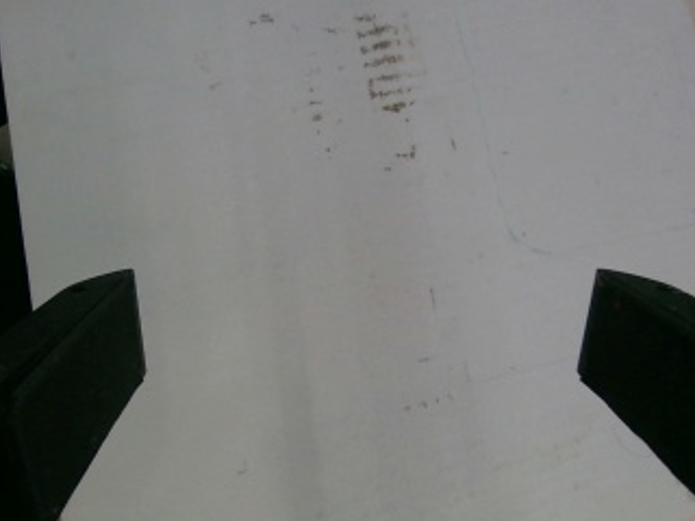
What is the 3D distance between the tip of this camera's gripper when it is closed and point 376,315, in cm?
19.4

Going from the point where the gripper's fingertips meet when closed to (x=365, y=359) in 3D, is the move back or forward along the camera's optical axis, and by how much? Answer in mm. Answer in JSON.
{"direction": "forward", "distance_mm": 187}

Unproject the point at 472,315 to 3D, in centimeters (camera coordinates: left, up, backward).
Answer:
(-8.2, -3.7, -31.9)

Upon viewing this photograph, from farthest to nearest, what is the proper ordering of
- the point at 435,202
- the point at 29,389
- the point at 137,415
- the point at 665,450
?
1. the point at 435,202
2. the point at 137,415
3. the point at 665,450
4. the point at 29,389

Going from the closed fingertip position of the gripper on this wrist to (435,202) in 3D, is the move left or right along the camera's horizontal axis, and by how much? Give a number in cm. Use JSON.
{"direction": "right", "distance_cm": 5.7}

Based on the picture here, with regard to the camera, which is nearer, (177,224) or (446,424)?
(177,224)

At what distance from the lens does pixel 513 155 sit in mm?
339

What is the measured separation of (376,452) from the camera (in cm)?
29.4

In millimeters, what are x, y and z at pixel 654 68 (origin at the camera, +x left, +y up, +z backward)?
(-236, 148, -376)

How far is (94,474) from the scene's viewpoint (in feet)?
0.84

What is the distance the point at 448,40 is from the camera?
1.108ft

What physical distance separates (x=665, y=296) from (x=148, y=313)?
25.7cm

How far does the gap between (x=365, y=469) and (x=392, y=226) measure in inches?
6.06

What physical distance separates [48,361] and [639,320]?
9.4 cm

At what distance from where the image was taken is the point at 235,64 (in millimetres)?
300

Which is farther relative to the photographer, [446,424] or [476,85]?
[476,85]

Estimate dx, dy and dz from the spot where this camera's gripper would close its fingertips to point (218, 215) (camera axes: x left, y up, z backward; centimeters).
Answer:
(8.2, 3.4, -17.5)

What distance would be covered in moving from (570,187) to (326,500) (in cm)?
26.9

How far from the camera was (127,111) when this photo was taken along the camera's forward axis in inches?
11.09

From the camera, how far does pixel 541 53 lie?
35.4 centimetres

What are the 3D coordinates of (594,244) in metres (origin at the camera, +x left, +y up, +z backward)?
(-0.175, 0.012, -0.347)

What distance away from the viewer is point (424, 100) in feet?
1.08

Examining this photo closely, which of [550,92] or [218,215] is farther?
[550,92]

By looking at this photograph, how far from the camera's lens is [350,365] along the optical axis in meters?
0.30

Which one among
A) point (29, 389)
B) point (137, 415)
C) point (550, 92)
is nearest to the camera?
point (29, 389)

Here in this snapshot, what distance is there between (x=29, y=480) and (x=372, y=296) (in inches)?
9.98

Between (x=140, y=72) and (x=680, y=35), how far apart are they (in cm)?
40.7
